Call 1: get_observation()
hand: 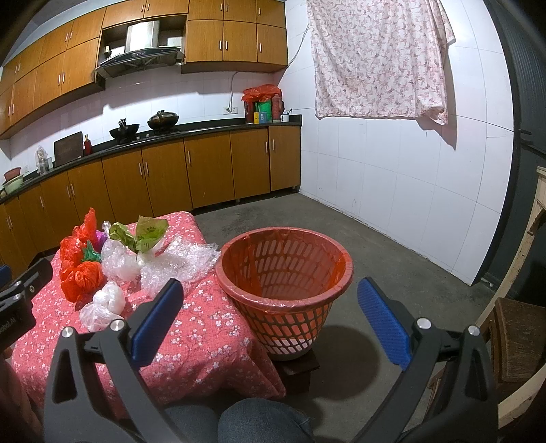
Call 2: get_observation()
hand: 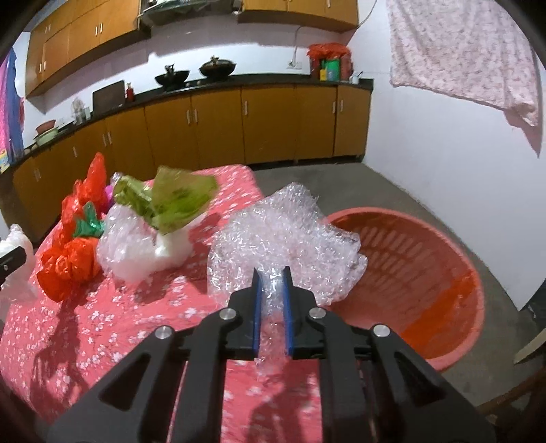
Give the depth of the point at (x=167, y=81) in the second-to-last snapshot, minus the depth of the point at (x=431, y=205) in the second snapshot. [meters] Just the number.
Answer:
0.48
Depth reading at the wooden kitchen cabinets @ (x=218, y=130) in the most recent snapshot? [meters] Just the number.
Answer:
1.45
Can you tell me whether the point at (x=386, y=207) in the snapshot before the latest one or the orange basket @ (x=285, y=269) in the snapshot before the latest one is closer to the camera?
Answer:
orange basket @ (x=285, y=269) in the snapshot before the latest one
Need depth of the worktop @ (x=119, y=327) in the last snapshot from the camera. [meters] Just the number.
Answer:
0.16
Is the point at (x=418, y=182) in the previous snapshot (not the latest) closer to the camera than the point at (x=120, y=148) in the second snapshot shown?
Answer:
Yes.
